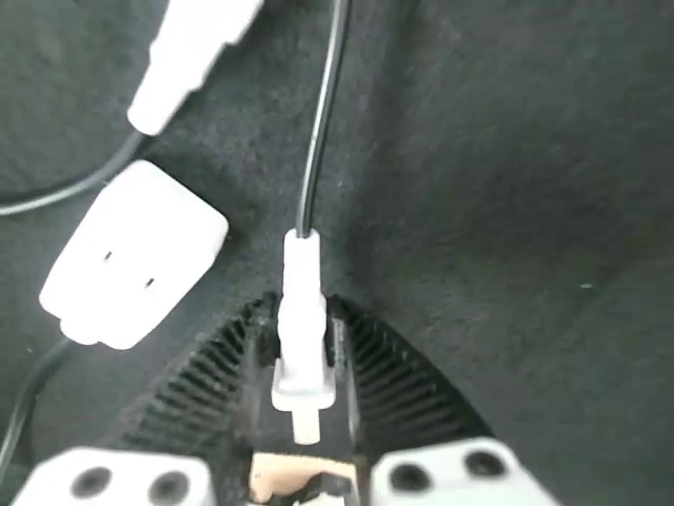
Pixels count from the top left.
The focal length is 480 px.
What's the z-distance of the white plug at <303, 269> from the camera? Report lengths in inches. Approximately 4.6 inches
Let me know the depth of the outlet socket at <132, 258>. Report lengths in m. Approximately 0.117 metres
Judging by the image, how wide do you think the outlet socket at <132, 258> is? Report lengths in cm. Approximately 3.0 centimetres
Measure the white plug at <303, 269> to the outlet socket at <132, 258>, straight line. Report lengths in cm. Approximately 4.2 centimetres
